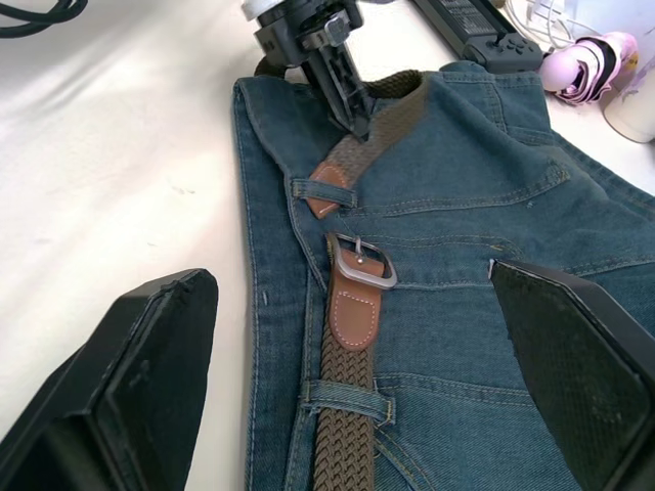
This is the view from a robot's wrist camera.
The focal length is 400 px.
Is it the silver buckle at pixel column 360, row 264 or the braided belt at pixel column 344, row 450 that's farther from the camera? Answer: The silver buckle is further away.
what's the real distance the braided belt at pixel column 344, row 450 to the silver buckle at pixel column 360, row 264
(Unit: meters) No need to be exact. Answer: They're about 0.09 m apart.
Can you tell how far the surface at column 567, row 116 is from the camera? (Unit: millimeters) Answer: The camera is 458 mm from the surface at column 567, row 116.
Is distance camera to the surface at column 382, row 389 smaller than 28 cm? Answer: yes
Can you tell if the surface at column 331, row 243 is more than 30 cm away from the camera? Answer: no
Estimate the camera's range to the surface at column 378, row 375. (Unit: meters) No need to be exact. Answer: That's 0.20 m.
